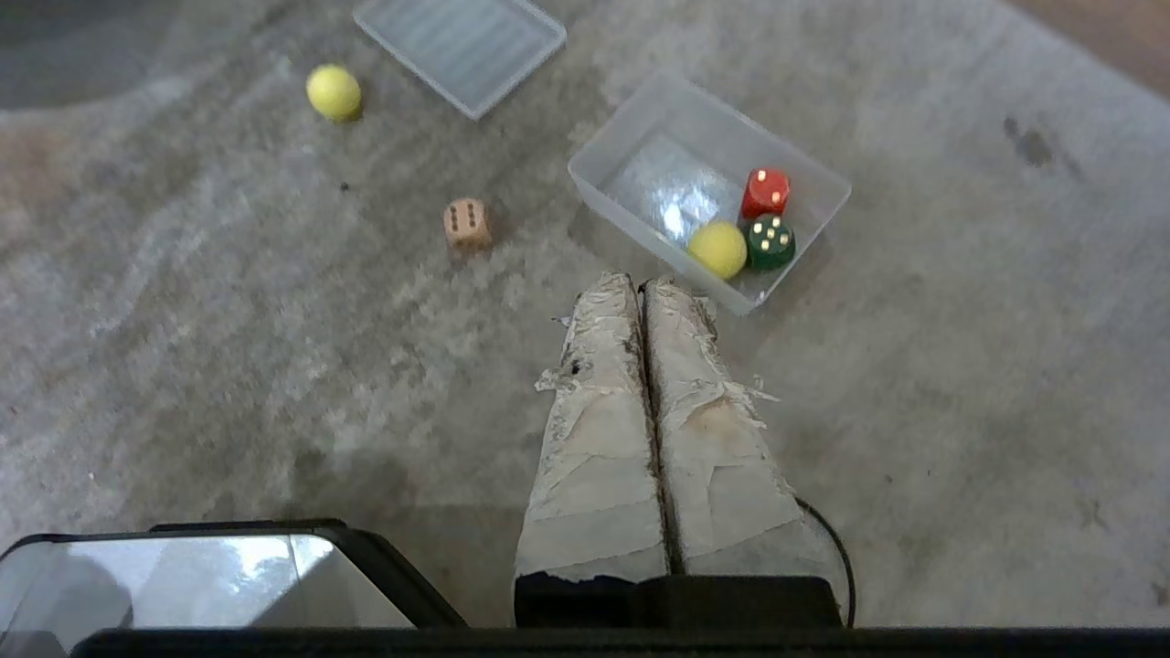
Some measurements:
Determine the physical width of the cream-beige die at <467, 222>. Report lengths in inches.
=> Approximately 2.1in.
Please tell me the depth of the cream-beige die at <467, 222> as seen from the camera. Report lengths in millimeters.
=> Approximately 683mm.
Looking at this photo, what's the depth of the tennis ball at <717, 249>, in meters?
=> Approximately 0.635m.
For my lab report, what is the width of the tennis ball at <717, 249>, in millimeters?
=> Approximately 64mm.
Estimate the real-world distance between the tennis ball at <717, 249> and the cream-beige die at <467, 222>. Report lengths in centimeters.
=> Approximately 28.7cm.
